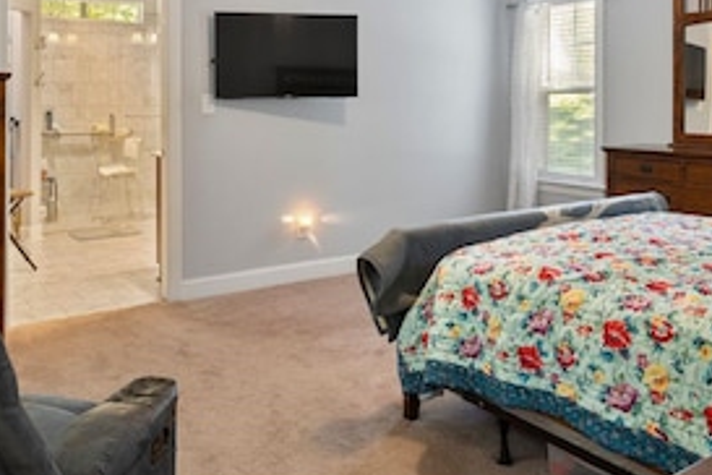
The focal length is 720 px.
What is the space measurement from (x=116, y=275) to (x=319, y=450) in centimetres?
306

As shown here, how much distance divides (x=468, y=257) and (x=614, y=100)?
307cm

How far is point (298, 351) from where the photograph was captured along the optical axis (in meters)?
3.79

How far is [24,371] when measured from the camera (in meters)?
3.50

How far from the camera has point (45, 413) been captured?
1914 millimetres

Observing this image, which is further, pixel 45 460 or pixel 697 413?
pixel 697 413

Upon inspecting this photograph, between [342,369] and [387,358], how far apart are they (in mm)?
246

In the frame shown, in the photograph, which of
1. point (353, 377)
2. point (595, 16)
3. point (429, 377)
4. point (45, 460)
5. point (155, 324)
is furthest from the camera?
point (595, 16)

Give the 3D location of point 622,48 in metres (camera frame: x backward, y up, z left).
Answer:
(-5.06, 1.37, -1.90)

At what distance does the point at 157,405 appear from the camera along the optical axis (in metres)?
1.86

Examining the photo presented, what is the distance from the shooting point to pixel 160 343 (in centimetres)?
389

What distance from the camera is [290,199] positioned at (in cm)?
504

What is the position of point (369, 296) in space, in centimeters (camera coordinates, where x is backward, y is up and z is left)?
(-288, -21, -5)

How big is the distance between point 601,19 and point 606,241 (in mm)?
2974

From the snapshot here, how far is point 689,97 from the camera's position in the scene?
15.3 feet

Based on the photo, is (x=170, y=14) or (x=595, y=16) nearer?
(x=170, y=14)

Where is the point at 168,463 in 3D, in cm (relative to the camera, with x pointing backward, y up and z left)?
(-200, -57, 49)

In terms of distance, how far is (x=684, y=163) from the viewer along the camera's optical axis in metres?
4.33

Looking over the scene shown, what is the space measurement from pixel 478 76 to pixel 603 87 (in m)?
1.05

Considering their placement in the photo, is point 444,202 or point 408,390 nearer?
point 408,390

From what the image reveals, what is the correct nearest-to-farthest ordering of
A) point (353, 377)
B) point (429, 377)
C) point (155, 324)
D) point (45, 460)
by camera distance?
point (45, 460) < point (429, 377) < point (353, 377) < point (155, 324)

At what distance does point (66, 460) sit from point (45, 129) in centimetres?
624

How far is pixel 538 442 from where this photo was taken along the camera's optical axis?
2.71 metres
